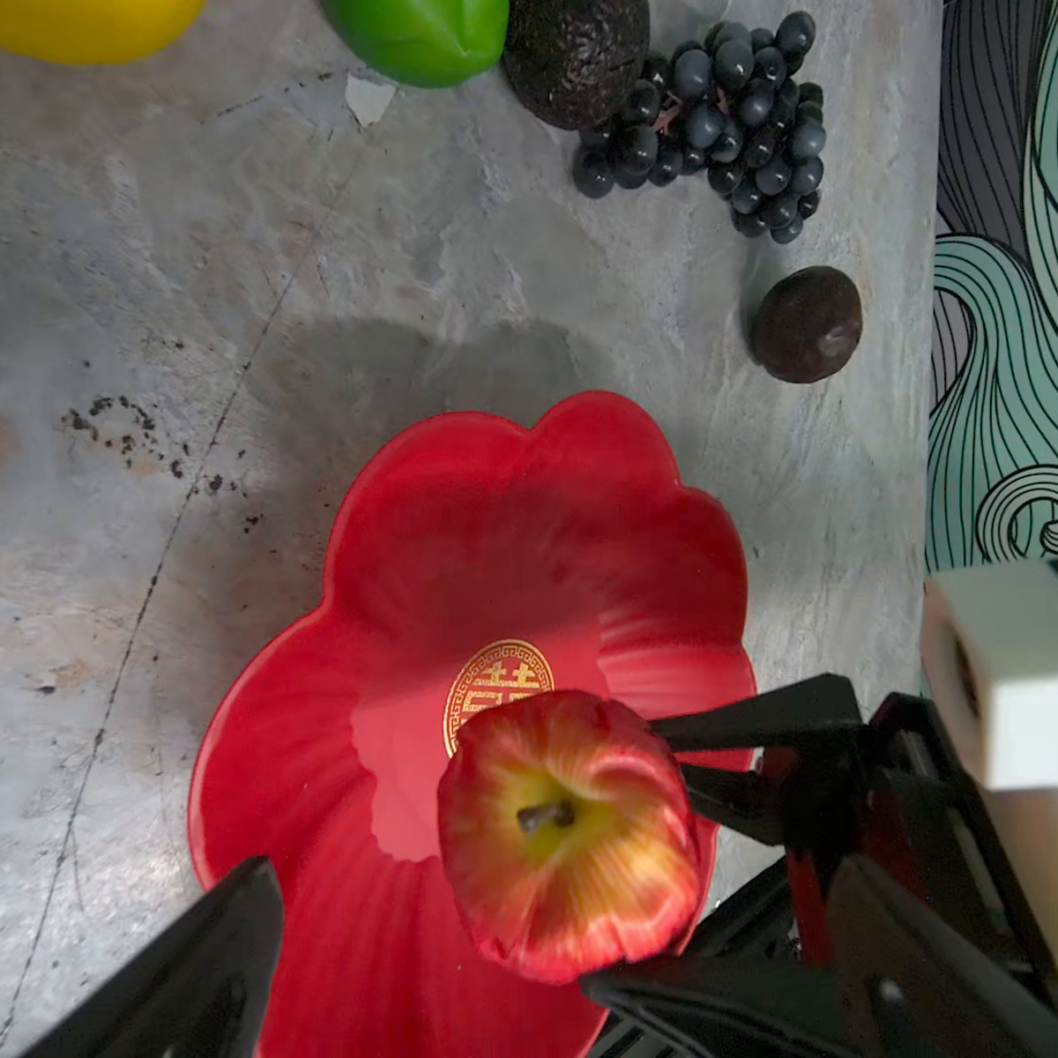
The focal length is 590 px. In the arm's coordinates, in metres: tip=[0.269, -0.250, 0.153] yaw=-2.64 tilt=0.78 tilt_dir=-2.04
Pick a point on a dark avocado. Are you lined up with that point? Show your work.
Dark avocado: pixel (575, 53)
Where the gripper would land if it went straight down: (304, 703)
Gap right in the picture ≈ 0.091 m
Gap up in the picture ≈ 0.209 m
Picture right, in the arm's axes = (cos(yaw), sin(yaw)) = (cos(-2.64), sin(-2.64)) = (-0.877, -0.481)
Picture up, in the arm's axes = (-sin(yaw), cos(yaw)) = (0.481, -0.877)
Move = gap right × picture right + gap up × picture up = 0.091 × (-0.877, -0.481) + 0.209 × (0.481, -0.877) = (0.021, -0.227) m
Target = tip + move = (0.269, -0.250) + (0.021, -0.227) = (0.290, -0.477) m
Distance to move = √(0.021² + (-0.227)²) = 0.228 m
Lined up (within 0.02 m)? 0.228 ≥ 0.02, so no
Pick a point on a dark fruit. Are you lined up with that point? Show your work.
Dark fruit: pixel (804, 336)
Where the gripper would land if it went straight down: (304, 703)
Gap right in the picture ≈ 0.274 m
Gap up in the picture ≈ 0.148 m
Picture right, in the arm's axes = (cos(yaw), sin(yaw)) = (cos(-2.64), sin(-2.64)) = (-0.877, -0.481)
Picture up, in the arm's axes = (-sin(yaw), cos(yaw)) = (0.481, -0.877)
Move = gap right × picture right + gap up × picture up = 0.274 × (-0.877, -0.481) + 0.148 × (0.481, -0.877) = (-0.169, -0.262) m
Target = tip + move = (0.269, -0.250) + (-0.169, -0.262) = (0.100, -0.512) m
Distance to move = √((-0.169)² + (-0.262)²) = 0.312 m
Lined up (within 0.02 m)? 0.312 ≥ 0.02, so no
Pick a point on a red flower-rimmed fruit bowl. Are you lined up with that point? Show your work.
Red flower-rimmed fruit bowl: pixel (527, 560)
Where the gripper would land if it went straight down: (304, 703)
Gap right in the picture ≈ 0.106 m
Gap up in the picture ≈ 0.034 m
Picture right, in the arm's axes = (cos(yaw), sin(yaw)) = (cos(-2.64), sin(-2.64)) = (-0.877, -0.481)
Picture up, in the arm's axes = (-sin(yaw), cos(yaw)) = (0.481, -0.877)
Move = gap right × picture right + gap up × picture up = 0.106 × (-0.877, -0.481) + 0.034 × (0.481, -0.877) = (-0.077, -0.081) m
Target = tip + move = (0.269, -0.250) + (-0.077, -0.081) = (0.192, -0.331) m
Distance to move = √((-0.077)² + (-0.081)²) = 0.112 m
Lined up (within 0.02 m)? 0.112 ≥ 0.02, so no
